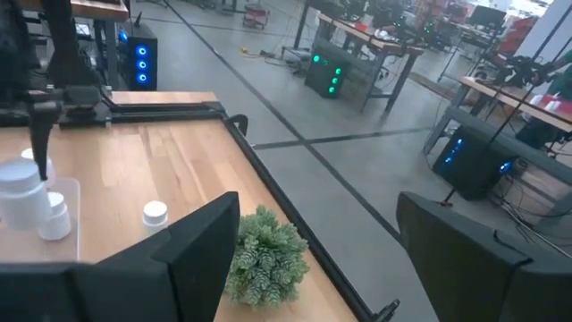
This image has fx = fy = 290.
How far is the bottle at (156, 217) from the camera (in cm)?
47.1
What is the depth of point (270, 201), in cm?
67.0
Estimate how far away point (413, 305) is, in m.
1.581
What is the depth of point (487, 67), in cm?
293.4
